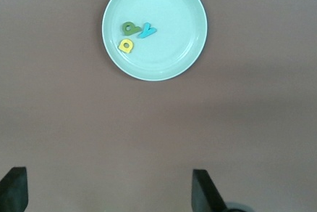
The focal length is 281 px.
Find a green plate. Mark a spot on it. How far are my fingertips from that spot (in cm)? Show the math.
Where the fingertips would meet: pixel (112, 175), depth ≈ 16.4 cm
Green plate: pixel (176, 35), depth ≈ 55.4 cm
Forward = object depth − fingertip depth = 55.4 − 16.4 = 39.0 cm
Right of the fingertips ≈ 10.1 cm
Down from the fingertips ≈ -13.3 cm
Total distance = √(forward² + right² + down²) = √(39.0² + 10.1² + (-13.3)²) = 42.4 cm
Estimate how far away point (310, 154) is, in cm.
62.5
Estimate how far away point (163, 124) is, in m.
0.608
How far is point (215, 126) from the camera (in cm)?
60.8
